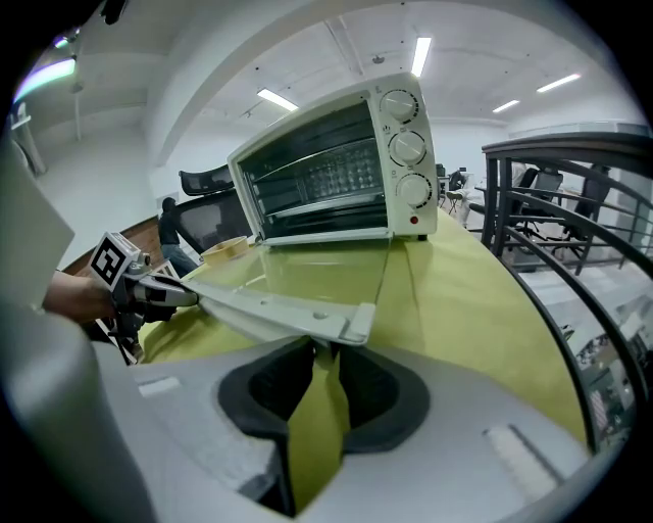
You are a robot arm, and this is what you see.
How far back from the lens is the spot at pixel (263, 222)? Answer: approximately 15.6 inches
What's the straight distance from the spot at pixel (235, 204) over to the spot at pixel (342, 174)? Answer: approximately 27.1 inches
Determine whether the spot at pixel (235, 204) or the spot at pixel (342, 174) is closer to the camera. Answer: the spot at pixel (342, 174)
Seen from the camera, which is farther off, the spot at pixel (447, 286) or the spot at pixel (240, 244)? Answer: the spot at pixel (240, 244)
